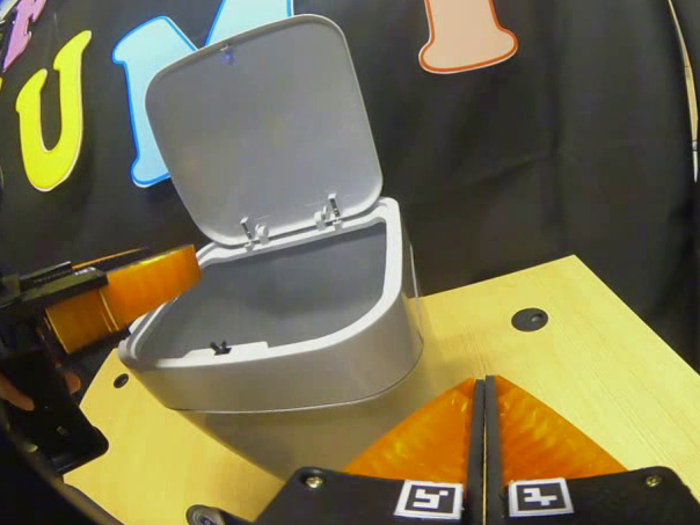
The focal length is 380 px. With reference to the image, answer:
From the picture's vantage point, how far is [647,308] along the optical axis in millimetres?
528

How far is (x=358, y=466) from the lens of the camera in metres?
0.088

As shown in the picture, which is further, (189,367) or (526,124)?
(526,124)

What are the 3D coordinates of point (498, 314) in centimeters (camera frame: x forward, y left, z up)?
(51.1, -21.5, -9.1)

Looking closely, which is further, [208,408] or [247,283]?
[247,283]

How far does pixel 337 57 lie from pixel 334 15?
261 mm

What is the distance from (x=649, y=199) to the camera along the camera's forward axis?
43.1cm

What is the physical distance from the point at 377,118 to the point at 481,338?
37.4 cm

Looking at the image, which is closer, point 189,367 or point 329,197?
point 189,367

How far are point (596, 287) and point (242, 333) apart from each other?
484mm

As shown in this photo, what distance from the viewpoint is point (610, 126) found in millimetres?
415

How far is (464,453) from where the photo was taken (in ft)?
0.288

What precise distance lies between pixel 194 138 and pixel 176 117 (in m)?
0.028

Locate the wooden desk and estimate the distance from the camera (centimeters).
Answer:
(619, 387), 29.7 centimeters

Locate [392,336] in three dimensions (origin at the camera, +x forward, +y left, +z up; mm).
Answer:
(171, -18, -39)

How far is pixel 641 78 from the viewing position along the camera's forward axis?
34.7 centimetres

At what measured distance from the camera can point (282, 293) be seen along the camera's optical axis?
1.251 feet

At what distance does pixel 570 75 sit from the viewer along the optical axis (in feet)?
1.342
